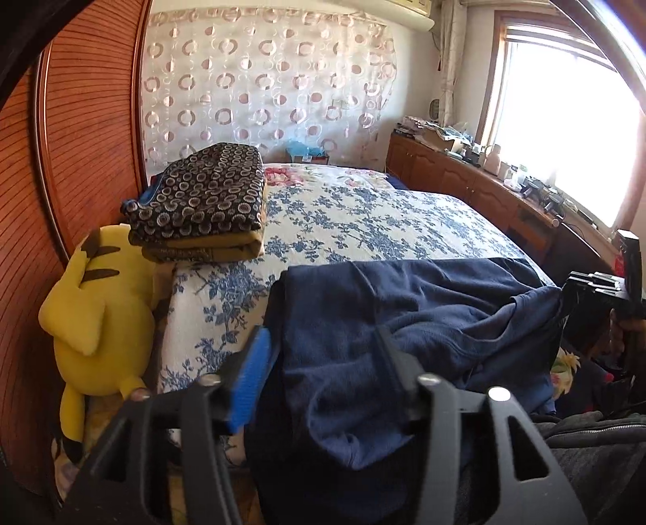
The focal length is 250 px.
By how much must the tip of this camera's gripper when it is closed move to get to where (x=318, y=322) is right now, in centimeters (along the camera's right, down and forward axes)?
(-0.2, 1.3, 8.8)

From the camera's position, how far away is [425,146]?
174.6cm

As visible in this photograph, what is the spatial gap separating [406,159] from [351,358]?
224.1cm

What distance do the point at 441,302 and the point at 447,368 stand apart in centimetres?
9.7

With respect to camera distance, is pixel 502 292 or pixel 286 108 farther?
pixel 286 108

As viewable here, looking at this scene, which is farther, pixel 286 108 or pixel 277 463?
pixel 286 108

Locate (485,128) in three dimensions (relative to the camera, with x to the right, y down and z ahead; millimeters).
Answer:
(1370, -1168, 1491)

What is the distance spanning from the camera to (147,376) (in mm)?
308

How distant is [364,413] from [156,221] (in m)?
0.272

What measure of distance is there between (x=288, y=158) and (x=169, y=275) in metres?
1.985

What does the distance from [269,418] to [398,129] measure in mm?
2526

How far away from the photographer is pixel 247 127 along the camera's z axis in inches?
69.26

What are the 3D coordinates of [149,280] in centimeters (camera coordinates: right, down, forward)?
(-34.3, 2.3, 41.0)

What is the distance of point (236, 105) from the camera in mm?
1602

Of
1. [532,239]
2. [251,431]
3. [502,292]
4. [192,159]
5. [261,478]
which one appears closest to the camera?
[261,478]

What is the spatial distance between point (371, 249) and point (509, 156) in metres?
1.861

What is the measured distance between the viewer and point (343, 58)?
1538 millimetres

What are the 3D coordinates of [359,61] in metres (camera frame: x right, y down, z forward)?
(0.330, -1.795, 1.575)

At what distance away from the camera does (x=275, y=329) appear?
0.218 meters

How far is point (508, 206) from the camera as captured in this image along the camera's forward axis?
3.805ft

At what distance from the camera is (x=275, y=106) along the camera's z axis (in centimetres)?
171.2

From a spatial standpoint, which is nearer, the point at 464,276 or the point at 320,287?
the point at 320,287

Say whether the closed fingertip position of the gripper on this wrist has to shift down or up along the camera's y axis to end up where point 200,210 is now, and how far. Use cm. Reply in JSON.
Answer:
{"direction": "up", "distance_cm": 9.8}

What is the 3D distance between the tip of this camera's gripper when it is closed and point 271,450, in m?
0.096

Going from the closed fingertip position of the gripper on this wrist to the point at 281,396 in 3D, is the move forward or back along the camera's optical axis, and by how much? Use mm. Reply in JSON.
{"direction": "forward", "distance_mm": 37}

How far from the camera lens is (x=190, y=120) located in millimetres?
1549

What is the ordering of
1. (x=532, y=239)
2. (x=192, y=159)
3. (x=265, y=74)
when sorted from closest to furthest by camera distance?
(x=192, y=159) → (x=532, y=239) → (x=265, y=74)
